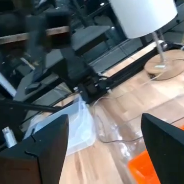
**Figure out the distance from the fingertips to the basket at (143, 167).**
About 9.6in.

